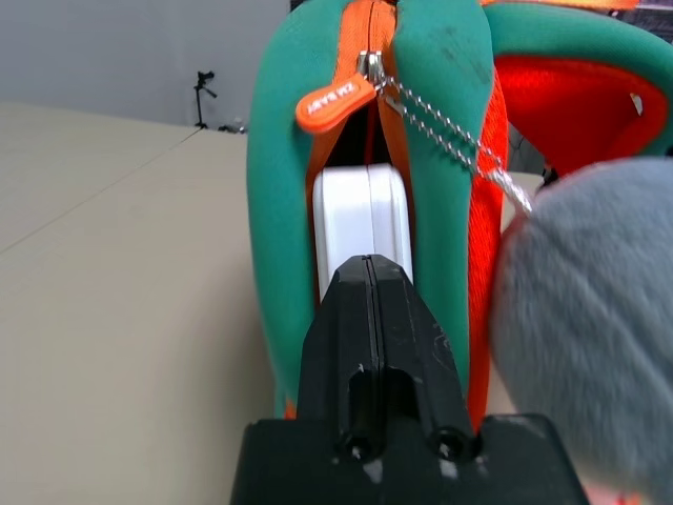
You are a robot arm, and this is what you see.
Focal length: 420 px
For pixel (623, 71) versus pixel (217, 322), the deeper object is pixel (217, 322).
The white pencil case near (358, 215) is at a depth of 13.5 centimeters.
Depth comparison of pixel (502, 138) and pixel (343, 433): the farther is pixel (502, 138).
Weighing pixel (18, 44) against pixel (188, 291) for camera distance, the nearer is pixel (188, 291).
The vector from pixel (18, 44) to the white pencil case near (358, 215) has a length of 174.7 centimeters.
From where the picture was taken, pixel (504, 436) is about 6.2 centimeters away.
